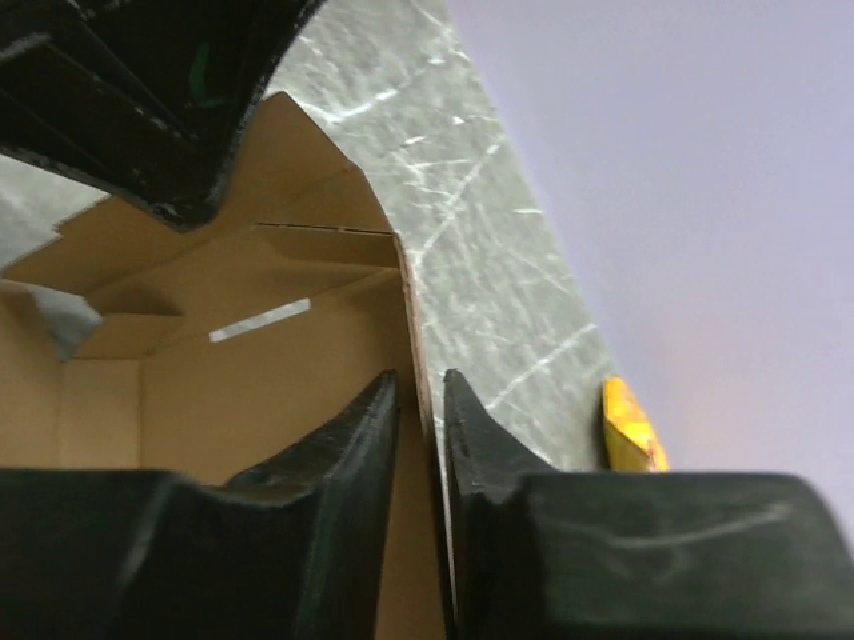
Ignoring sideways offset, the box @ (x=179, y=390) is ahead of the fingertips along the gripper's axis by 2.2 cm.
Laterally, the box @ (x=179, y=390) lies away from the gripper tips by 9.2 cm to the left.
